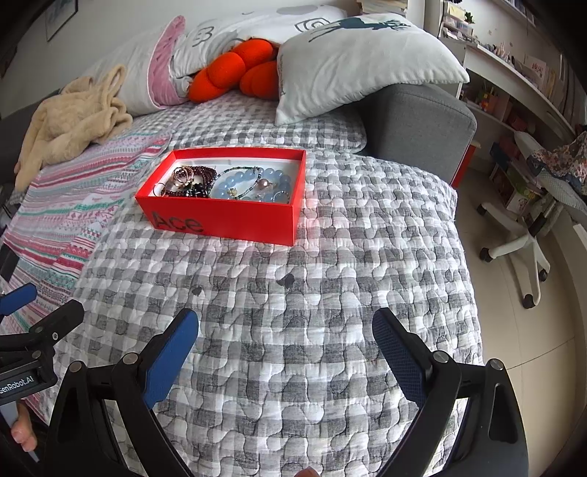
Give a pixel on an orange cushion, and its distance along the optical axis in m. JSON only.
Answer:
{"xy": [235, 73], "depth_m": 0.537}

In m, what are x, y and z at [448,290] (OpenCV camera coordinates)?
(0.172, 0.046, 0.192)

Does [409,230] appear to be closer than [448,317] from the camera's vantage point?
No

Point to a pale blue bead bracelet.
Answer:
(253, 185)

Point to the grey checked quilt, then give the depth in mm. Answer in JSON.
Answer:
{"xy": [294, 312], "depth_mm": 188}

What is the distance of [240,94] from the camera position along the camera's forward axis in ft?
2.100

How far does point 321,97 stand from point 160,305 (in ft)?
1.389

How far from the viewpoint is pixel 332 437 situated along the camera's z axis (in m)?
0.121

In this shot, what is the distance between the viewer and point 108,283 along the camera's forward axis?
0.664ft

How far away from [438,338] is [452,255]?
11.1 centimetres

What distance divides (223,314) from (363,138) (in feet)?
1.336

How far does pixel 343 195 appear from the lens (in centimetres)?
27.4

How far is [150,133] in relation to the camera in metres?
0.539

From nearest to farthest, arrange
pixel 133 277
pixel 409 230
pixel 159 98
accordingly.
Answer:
pixel 133 277 < pixel 409 230 < pixel 159 98

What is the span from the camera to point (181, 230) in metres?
0.246

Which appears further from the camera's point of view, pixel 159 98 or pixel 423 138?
pixel 159 98

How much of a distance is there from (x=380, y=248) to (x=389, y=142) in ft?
0.774

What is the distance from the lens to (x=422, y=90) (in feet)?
0.849

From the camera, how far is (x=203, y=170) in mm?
257

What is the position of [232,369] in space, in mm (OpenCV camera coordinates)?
(-44, 97, 158)

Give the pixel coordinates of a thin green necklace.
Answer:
(239,171)
